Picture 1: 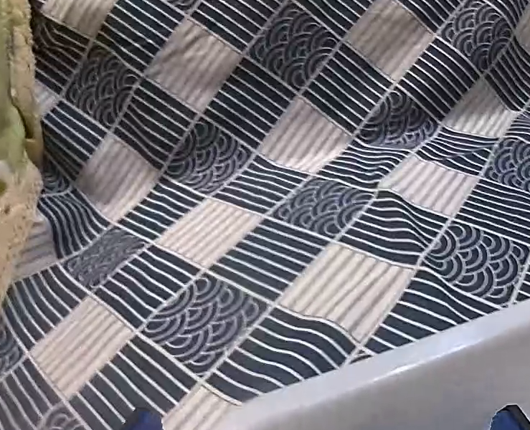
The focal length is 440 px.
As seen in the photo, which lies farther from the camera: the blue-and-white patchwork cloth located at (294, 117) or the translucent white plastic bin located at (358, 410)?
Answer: the blue-and-white patchwork cloth
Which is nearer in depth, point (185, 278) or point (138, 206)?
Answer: point (185, 278)
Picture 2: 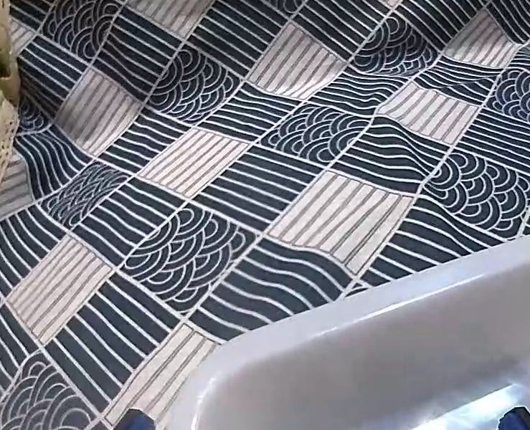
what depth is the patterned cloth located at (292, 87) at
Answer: about 42.9 centimetres
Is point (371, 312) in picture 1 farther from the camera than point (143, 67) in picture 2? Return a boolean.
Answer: false
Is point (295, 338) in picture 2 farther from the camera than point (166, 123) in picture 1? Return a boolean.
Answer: false
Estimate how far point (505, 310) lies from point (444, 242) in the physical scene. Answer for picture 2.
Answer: about 9.4 centimetres
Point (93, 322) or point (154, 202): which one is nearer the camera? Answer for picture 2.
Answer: point (93, 322)
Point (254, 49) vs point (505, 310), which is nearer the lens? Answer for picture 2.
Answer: point (505, 310)
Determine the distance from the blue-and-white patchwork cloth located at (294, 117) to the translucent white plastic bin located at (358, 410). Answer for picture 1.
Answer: about 35.2 centimetres
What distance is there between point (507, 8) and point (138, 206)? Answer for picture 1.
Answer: about 46.2 centimetres
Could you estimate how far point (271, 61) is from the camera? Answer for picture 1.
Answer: about 44.3 centimetres
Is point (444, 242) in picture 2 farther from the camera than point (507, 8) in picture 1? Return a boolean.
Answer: false
